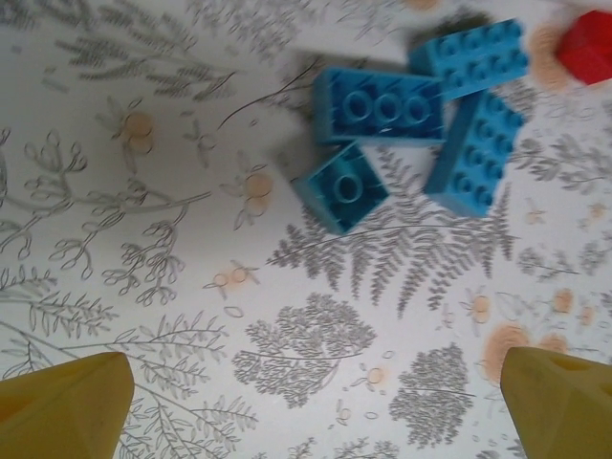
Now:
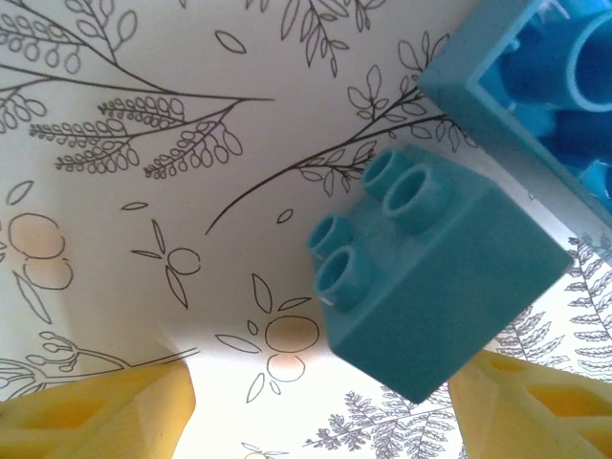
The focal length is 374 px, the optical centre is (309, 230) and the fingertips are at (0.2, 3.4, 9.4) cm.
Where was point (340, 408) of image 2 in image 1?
[285, 236]
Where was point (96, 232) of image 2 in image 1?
[168, 125]
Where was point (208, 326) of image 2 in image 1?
[216, 179]
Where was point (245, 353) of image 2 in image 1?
[234, 196]
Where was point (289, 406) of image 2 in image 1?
[257, 234]
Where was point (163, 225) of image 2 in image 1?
[199, 123]
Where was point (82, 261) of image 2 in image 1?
[159, 138]
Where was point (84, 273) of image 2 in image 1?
[159, 145]
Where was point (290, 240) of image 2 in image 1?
[256, 134]
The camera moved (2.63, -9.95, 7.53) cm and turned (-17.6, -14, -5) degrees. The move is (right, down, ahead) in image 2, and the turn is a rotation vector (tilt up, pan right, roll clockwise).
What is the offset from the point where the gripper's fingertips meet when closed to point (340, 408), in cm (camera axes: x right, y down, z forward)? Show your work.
In image 1: (285, 236)
Lens distortion: small
Without the rotation = (285, 236) rotated by (17.6, 14, 5) degrees = (384, 119)
Disparity in y = 119 - 408 = -289 px
Pixels from centre = 119 - 230 = -111 px
Depth = (focal length * move down - pixels from centre * move ahead) / disparity = (374 * (-9.95) - (-111) * 7.53) / (-289) = (-3721.3 - (-835.83)) / (-289) = -2885.47 / (-289) = 10.0 cm
Right of the camera = (x - centre x) * depth / focal length = (340 - 309) * 10.0 / 374 = 0.8 cm
Down from the camera = (y - centre y) * depth / focal length = (408 - 230) * 10.0 / 374 = 4.8 cm
From the fingertips = (right, down, depth) - fingertips = (0.8, 4.8, 10.0) - (0.2, 3.4, 9.4) = (0.6, 1.4, 0.6) cm
Between the fingers? maybe
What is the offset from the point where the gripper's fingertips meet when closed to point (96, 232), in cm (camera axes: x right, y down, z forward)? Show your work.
In image 1: (168, 125)
Lens distortion: small
Without the rotation = (168, 125) rotated by (17.6, 14, 5) degrees = (268, -14)
Disparity in y = -14 - 232 = -246 px
Pixels from centre = -14 - 230 = -244 px
Depth = (focal length * move down - pixels from centre * move ahead) / disparity = (374 * (-9.95) - (-244) * 7.53) / (-246) = (-3721.3 - (-1837.32)) / (-246) = -1883.98 / (-246) = 7.7 cm
Right of the camera = (x - centre x) * depth / focal length = (96 - 309) * 7.7 / 374 = -4.4 cm
Down from the camera = (y - centre y) * depth / focal length = (232 - 230) * 7.7 / 374 = 0.0 cm
From the fingertips = (right, down, depth) - fingertips = (-4.4, 0.0, 7.7) - (0.2, 3.4, 9.4) = (-4.6, -3.4, -1.7) cm
Between the fingers? no
